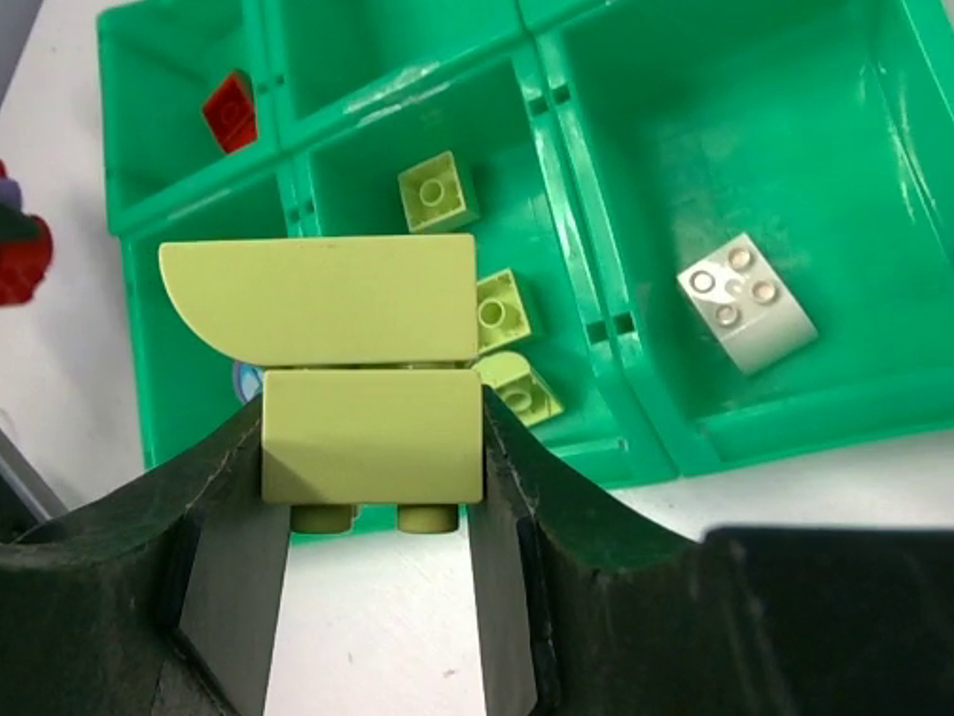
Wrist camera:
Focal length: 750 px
the red brick @ (229, 108) is the destination; in depth from the camera, the tray @ (678, 425) goes farther
Measured against the red brick @ (229, 108), the tray @ (678, 425) falls to the right in the image.
In this photo, the way the white brick @ (748, 302) must go, left or right, to reach the red brick @ (229, 108) is left.
Pushing the white brick @ (748, 302) to the red brick @ (229, 108) moves it, in depth from the camera, farther
The way the tray @ (678, 425) must go, vertically in the frame, to land at the white brick @ (748, 302) is up.
In image terms, the vertical direction the red brick @ (229, 108) must move to reach the tray @ (678, 425) is down.
